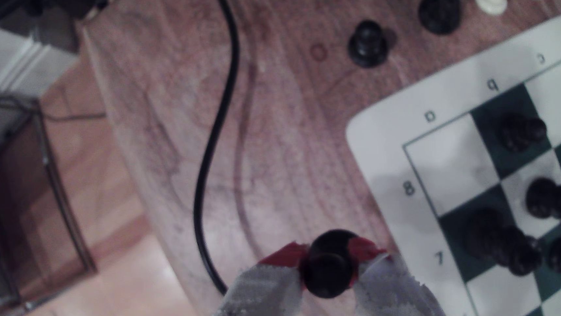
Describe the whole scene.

The view looks down at a table with part of a chessboard on the right, holding several black pieces, while a few more pieces sit off the board near the top. A black cable runs down the table, and a gripper at the bottom is around a round, dark object. The floor and some furniture can be seen on the left.

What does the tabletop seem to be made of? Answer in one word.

Wood

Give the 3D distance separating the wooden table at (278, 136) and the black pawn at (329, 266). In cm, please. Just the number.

9.3

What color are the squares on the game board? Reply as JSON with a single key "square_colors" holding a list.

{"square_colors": ["dark green", "white"]}

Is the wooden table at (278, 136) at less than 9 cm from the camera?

No

